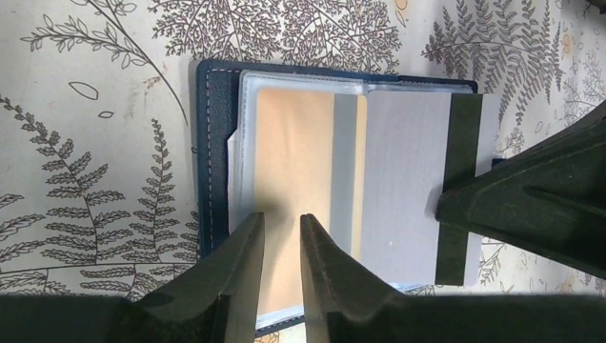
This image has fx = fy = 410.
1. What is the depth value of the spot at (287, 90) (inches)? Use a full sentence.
Along the camera's viewing axis, the spot at (287, 90) is 6.1 in out.
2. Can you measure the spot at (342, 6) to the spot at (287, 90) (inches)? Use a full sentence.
The direct distance between the spot at (342, 6) and the spot at (287, 90) works out to 2.1 in.
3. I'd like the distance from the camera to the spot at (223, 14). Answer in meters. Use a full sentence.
The spot at (223, 14) is at a depth of 0.147 m.
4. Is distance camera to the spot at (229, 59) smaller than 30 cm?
Yes.
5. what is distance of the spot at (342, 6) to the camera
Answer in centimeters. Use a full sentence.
Along the camera's viewing axis, the spot at (342, 6) is 18.0 cm out.
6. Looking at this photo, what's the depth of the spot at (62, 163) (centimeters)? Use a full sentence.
The range from the camera to the spot at (62, 163) is 11.8 cm.
